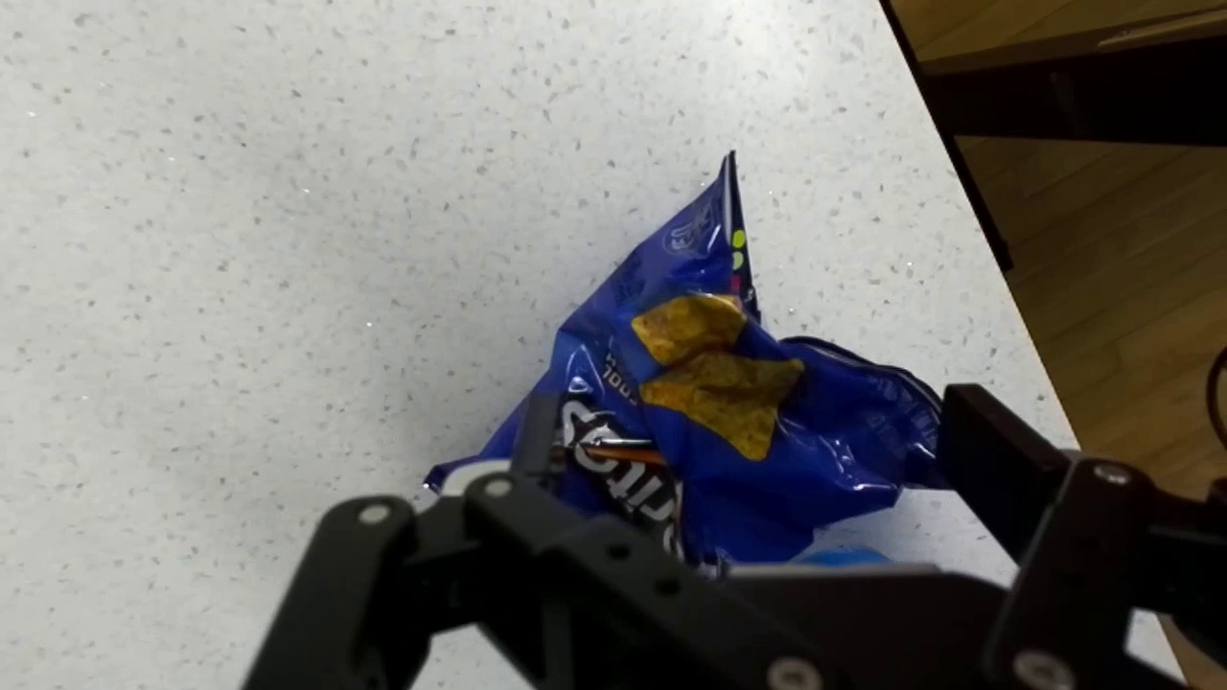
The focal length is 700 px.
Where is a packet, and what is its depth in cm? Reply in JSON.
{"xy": [743, 437], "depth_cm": 20.7}
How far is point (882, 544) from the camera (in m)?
0.266
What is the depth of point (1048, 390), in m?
0.250
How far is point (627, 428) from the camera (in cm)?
21.5
